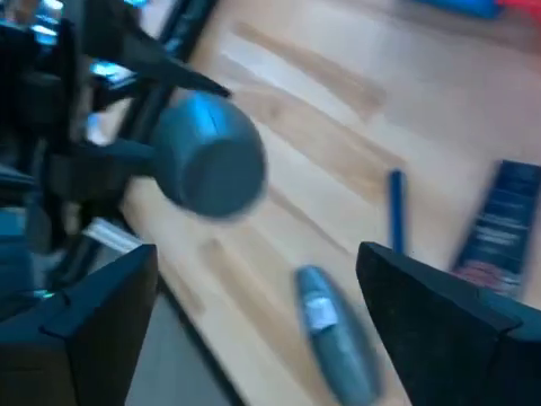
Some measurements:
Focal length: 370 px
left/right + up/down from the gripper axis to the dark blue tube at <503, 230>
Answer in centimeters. right by 15.7 centimeters; down by 3.9 centimeters
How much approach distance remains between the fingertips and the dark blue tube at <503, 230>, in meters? 0.108 meters
